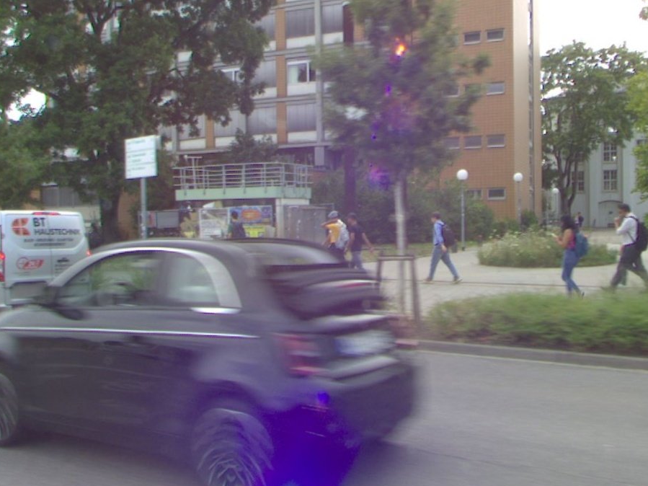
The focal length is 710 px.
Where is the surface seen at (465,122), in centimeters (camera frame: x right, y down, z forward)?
(218, -177, 1078)

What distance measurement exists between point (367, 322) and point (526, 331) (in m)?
5.81

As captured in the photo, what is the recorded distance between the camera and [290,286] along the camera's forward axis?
159 inches

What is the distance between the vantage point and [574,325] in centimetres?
880

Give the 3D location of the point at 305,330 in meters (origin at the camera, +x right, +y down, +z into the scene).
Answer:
(-0.09, 0.46, 3.92)

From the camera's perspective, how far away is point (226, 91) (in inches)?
1387

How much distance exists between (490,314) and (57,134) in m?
25.4

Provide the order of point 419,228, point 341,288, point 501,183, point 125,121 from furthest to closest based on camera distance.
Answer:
point 501,183, point 419,228, point 125,121, point 341,288

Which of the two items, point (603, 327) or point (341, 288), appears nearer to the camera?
point (341, 288)

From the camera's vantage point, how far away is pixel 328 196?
36847 mm

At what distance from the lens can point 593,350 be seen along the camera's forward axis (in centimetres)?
878

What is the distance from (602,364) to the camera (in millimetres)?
8225

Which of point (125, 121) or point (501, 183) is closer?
point (125, 121)

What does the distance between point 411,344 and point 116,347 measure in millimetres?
1868

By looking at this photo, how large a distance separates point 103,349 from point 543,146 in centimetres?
7170

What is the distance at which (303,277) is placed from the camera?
13.5 ft

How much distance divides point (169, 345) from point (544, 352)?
574 centimetres

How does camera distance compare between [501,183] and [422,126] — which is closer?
[422,126]

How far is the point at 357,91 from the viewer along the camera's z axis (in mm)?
9920

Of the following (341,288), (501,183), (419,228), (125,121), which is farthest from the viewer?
(501,183)

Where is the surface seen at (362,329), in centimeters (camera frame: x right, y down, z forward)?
(22, 46, 392)

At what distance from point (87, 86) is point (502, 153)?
28.4 metres

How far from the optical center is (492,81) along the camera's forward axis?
11.3 metres
